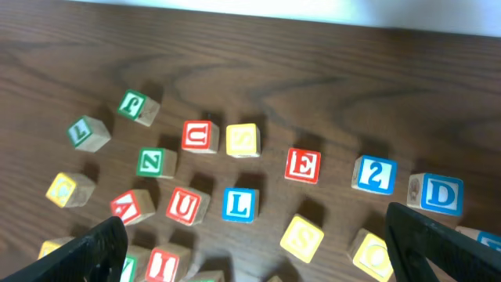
Sideways distance, fingertips to the yellow-lettered cube at (243, 133)? I need it in cm. Return JSON. Count right as positive. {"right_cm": -0.6}
What is the current distance between the fingertips and the green-faced block at (157, 160)? I need it in cm. Return JSON. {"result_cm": 19.8}
Figure out whether the blue-faced block at (374, 169) lies left or right of the hand. Return JSON. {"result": "right"}
